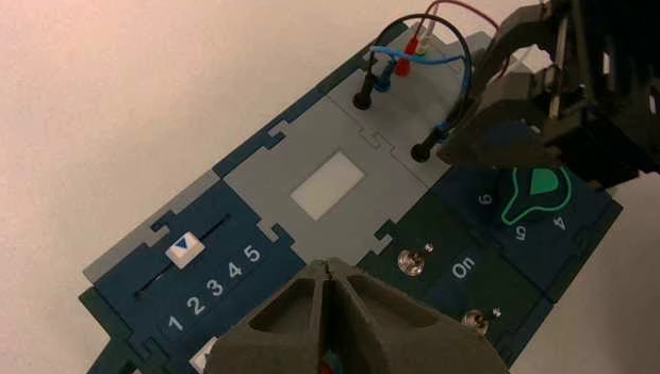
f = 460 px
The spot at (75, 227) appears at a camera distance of 0.34 meters.
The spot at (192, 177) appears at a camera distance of 0.37 meters.
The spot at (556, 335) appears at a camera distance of 0.37 meters.
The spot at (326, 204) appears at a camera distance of 0.30 meters.
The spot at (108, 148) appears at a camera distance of 0.37 meters.
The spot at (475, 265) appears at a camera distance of 0.30 meters.
